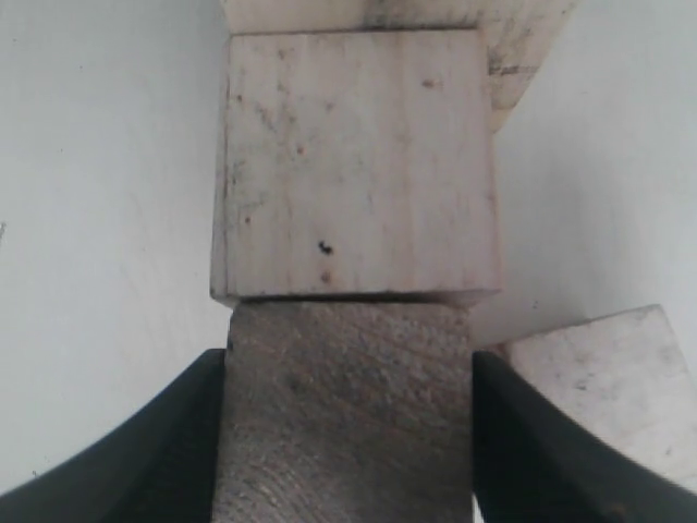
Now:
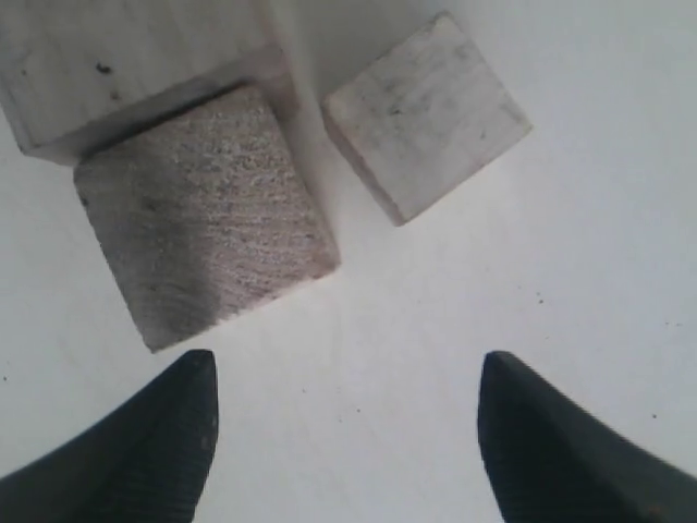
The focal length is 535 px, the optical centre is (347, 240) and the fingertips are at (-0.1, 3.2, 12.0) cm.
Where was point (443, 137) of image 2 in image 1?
[626, 436]
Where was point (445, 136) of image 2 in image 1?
[629, 435]
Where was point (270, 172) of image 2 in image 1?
[443, 417]
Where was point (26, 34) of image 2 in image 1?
[266, 186]
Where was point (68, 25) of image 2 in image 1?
[308, 195]
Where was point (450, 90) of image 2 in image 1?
[645, 388]
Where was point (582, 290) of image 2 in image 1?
out of view
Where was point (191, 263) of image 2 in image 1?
[306, 476]
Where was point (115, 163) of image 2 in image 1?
[281, 322]
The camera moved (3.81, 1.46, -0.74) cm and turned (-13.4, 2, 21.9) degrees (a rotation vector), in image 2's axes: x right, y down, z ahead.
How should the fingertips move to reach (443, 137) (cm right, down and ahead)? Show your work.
Match in image 1: (626, 436)
Lens distortion: small
With the camera's turn undone = (626, 436) rotated by (13.4, -2, -21.9) degrees = (621, 197)
Disparity in x = 621 - 443 = 178 px
Pixels from centre = 621 - 347 = 274 px
Depth = (focal length · move right - pixels from centre · move ahead) / disparity = (535 · 3.81 - 274 · (-0.74)) / 178 = (2038.35 - (-202.76)) / 178 = 2241.11 / 178 = 12.6 cm
Right of the camera = (x - centre x) · depth / focal length = (443 - 347) · 12.6 / 535 = 2.3 cm
Down from the camera = (y - centre y) · depth / focal length = (137 - 240) · 12.6 / 535 = -2.4 cm
Offset = (right, down, depth) - fingertips = (2.3, -2.4, 12.6) - (-0.1, 3.2, 12.0) = (2.4, -5.6, 0.6) cm
Between the fingers? no
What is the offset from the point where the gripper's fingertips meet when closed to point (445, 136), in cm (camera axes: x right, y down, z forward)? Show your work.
Match in image 1: (629, 435)
Lens distortion: small
With the camera's turn undone = (629, 435) rotated by (13.4, -2, -21.9) degrees = (624, 195)
Disparity in x = 624 - 445 = 179 px
Pixels from centre = 624 - 347 = 277 px
Depth = (focal length · move right - pixels from centre · move ahead) / disparity = (535 · 3.81 - 277 · (-0.74)) / 179 = (2038.35 - (-204.98)) / 179 = 2243.33 / 179 = 12.5 cm
Right of the camera = (x - centre x) · depth / focal length = (445 - 347) · 12.5 / 535 = 2.3 cm
Down from the camera = (y - centre y) · depth / focal length = (136 - 240) · 12.5 / 535 = -2.4 cm
Offset = (right, down, depth) - fingertips = (2.3, -2.4, 12.5) - (-0.1, 3.2, 12.0) = (2.4, -5.6, 0.5) cm
Between the fingers? no
